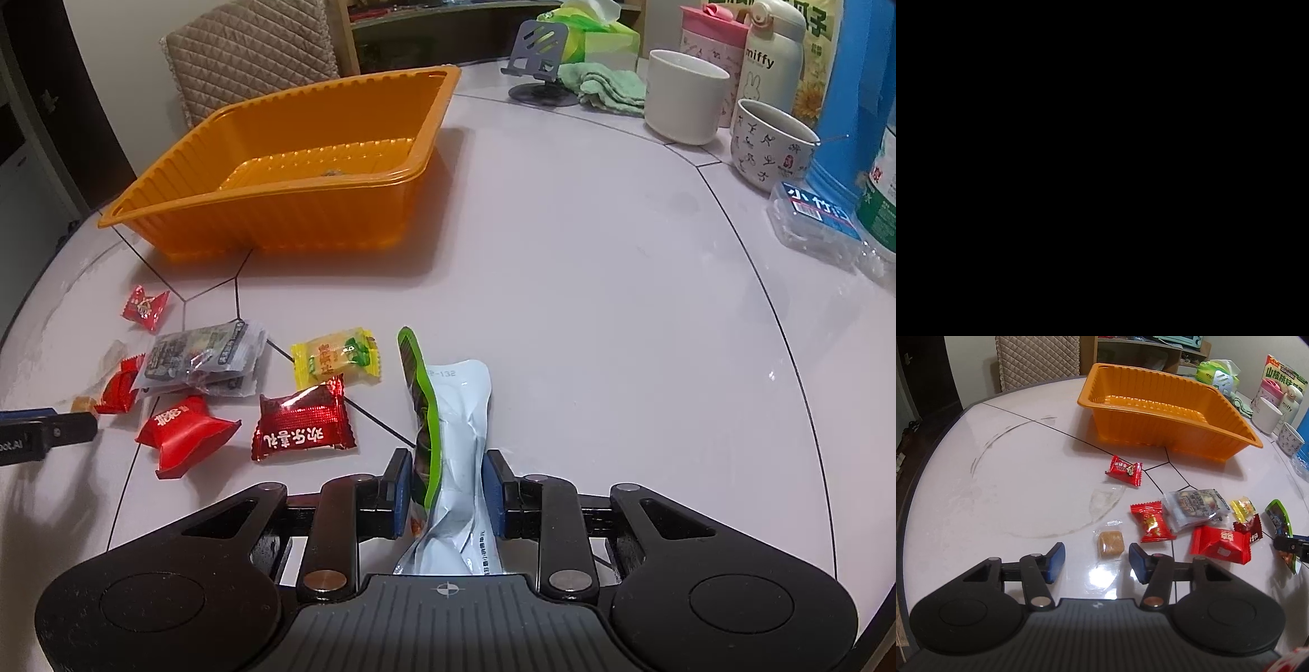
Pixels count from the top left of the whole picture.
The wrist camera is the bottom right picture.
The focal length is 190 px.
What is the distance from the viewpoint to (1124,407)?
0.202 metres

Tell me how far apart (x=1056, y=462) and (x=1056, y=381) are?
300mm

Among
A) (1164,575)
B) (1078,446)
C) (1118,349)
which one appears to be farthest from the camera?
(1118,349)

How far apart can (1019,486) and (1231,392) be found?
23.94 inches

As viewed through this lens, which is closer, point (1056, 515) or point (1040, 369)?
point (1056, 515)

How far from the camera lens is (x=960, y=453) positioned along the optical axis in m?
0.247

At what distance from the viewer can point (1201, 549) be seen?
0.540ft

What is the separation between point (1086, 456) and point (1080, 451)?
0.49 inches

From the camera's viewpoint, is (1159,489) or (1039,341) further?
(1039,341)

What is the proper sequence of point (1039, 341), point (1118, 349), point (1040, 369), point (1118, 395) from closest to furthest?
point (1118, 395)
point (1039, 341)
point (1040, 369)
point (1118, 349)

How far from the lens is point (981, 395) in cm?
95.1

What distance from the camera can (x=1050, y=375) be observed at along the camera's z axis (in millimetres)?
856

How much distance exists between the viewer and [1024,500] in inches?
8.04

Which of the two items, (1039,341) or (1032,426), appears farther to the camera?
(1039,341)

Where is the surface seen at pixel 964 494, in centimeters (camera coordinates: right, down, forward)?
(-17.1, -0.7, 20.4)

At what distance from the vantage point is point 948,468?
0.228 m

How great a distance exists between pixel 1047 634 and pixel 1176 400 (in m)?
0.438

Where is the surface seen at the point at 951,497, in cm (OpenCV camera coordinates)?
(-19.1, -0.3, 20.0)

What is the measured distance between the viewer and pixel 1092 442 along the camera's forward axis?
0.876ft

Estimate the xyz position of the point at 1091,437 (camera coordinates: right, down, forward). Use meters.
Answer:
(-0.009, -0.092, 0.274)

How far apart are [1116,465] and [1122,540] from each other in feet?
0.282

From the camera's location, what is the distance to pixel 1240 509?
0.669 feet

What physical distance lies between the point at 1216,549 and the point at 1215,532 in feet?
0.064
